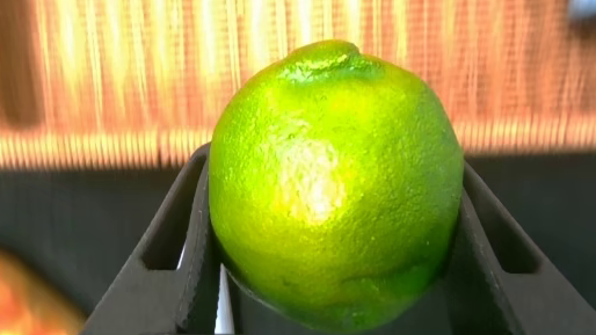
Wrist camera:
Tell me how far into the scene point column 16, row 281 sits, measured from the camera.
22.9 centimetres
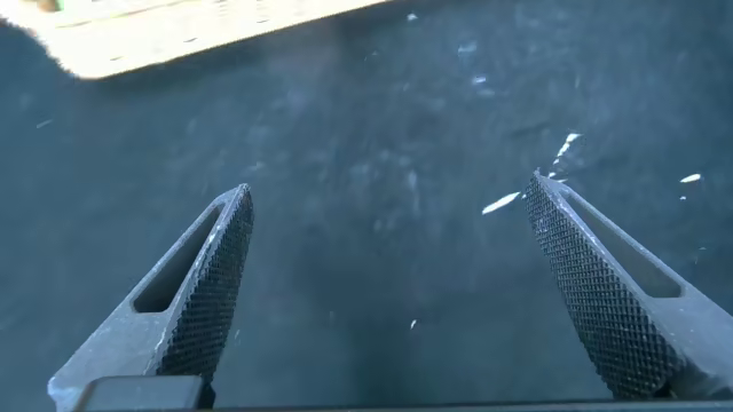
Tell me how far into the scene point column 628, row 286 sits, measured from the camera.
7.7 centimetres
